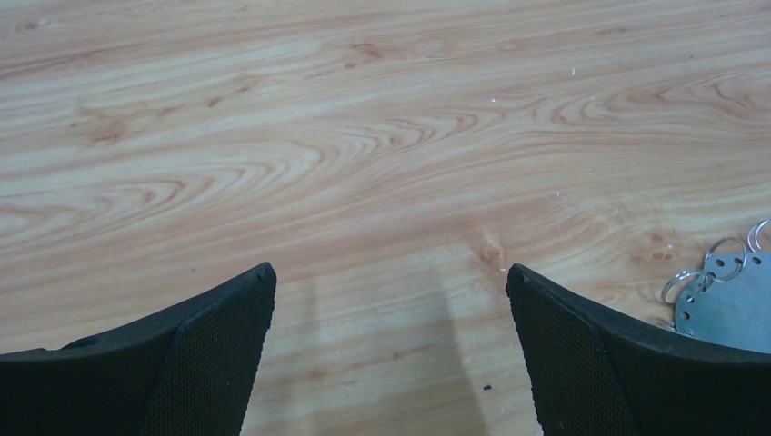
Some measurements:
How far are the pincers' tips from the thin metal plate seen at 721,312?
The gap is 0.168 meters.
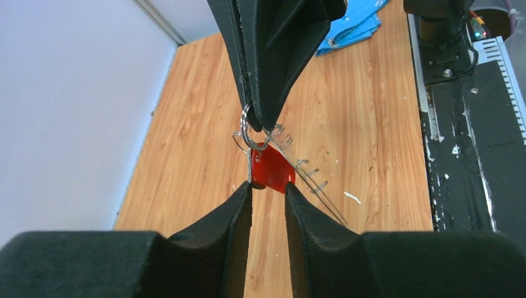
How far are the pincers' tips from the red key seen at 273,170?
The gap is 0.016 meters.
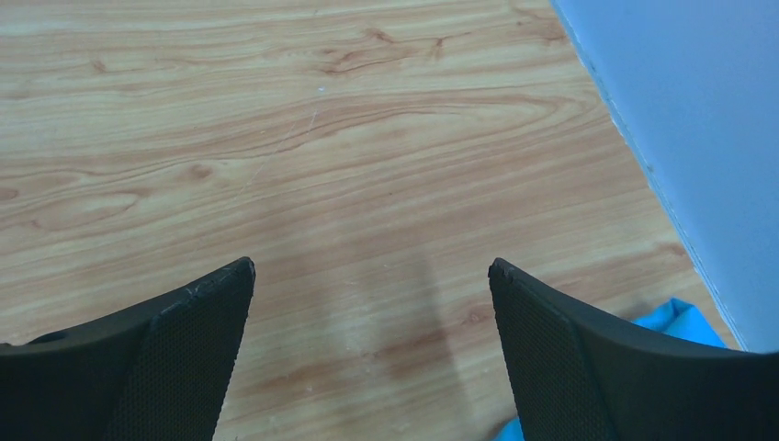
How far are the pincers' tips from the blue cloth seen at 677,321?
The gap is 0.158 meters.
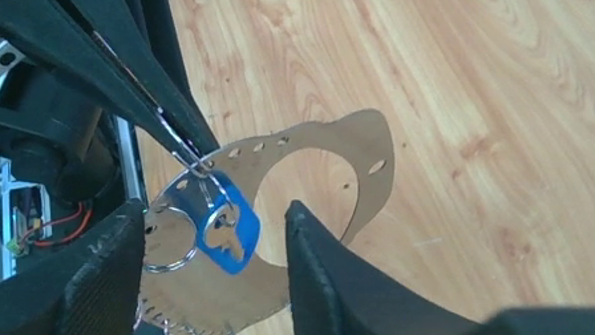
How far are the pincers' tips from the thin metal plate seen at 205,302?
The gap is 0.053 meters.
